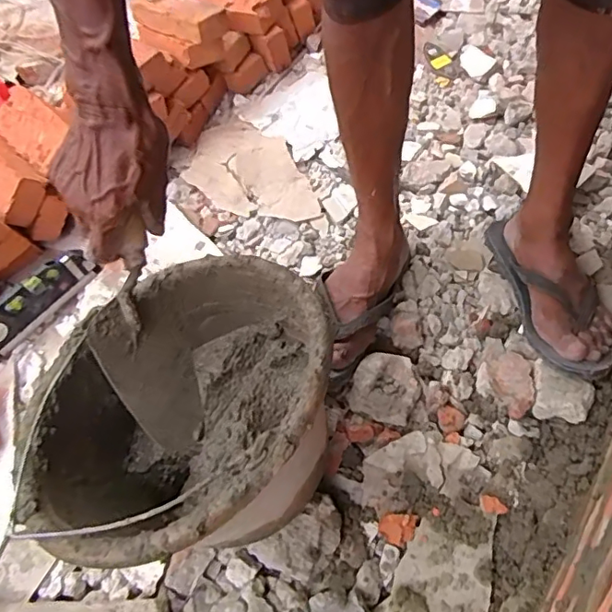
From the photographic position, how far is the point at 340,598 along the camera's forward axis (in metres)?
0.579

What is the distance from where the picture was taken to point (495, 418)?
657 mm

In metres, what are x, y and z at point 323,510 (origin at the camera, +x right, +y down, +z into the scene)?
(0.021, 0.218, 0.606)

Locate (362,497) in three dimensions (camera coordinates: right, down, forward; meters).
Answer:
(0.067, 0.215, 0.632)

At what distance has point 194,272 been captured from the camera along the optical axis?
0.582m

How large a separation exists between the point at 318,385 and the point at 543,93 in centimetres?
41.7

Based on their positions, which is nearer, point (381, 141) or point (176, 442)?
point (176, 442)

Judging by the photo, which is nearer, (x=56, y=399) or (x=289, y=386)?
(x=56, y=399)

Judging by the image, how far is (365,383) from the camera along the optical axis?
67.4 centimetres

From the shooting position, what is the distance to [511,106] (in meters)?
0.911

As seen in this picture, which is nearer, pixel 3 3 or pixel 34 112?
pixel 34 112

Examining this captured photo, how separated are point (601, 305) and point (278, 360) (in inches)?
16.43

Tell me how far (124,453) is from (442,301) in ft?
1.431

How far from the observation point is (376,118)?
0.566 m

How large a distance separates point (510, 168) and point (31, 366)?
2.486 feet

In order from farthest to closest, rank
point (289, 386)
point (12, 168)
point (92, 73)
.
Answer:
point (12, 168) → point (289, 386) → point (92, 73)

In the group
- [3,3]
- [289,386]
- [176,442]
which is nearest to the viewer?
[176,442]

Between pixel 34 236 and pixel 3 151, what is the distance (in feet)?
0.417

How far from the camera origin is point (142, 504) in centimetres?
61.1

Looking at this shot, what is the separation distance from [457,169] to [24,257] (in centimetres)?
68.6

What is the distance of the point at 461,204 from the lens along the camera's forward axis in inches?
32.63

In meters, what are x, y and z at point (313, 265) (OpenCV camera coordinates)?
(0.014, -0.061, 0.809)

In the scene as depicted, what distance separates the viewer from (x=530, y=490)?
0.602 meters
